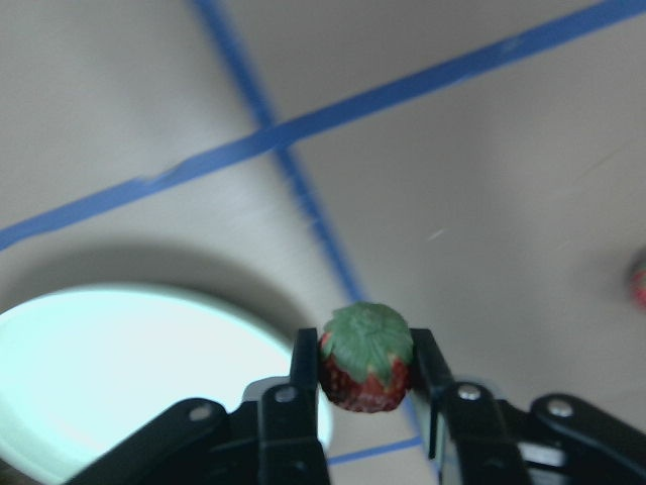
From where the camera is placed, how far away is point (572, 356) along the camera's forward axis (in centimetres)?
27.6

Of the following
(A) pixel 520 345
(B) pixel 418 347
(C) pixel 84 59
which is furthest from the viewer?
(A) pixel 520 345

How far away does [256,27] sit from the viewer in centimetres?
18.8

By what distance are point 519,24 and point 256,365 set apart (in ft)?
0.700

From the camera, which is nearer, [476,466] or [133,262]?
[476,466]

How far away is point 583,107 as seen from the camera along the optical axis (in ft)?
0.657

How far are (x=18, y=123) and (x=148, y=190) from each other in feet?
0.200

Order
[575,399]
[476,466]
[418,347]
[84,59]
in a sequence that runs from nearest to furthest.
[476,466]
[575,399]
[418,347]
[84,59]

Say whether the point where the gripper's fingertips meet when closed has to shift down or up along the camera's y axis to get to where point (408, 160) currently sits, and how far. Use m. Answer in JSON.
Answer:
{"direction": "up", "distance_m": 0.075}

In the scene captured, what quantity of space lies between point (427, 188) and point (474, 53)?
61 millimetres

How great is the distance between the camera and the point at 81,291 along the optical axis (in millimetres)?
240

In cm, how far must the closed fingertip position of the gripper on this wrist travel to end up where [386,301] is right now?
9.7

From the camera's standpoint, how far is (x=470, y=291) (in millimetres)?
251

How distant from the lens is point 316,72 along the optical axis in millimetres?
196

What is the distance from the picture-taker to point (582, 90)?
0.197 meters

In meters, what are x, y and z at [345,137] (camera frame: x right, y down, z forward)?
(0.007, -0.046, 0.209)

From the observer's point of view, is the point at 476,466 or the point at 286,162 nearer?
the point at 476,466

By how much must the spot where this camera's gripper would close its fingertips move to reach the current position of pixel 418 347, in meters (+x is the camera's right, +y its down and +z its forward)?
(0.014, -0.007, -0.020)

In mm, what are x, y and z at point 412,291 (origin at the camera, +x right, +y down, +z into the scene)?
(43, 27, 251)

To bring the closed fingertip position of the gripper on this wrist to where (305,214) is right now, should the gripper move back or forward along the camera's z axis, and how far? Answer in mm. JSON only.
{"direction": "forward", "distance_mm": 70}

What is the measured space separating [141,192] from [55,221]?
0.049 meters

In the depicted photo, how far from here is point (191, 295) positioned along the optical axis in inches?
9.86

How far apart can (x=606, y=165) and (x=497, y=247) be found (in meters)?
0.061

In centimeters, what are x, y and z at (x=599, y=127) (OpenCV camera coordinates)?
(11.7, -4.9, 20.5)

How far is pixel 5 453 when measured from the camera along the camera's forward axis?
0.988 feet

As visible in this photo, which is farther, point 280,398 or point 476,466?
point 280,398

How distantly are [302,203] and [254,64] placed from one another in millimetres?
66
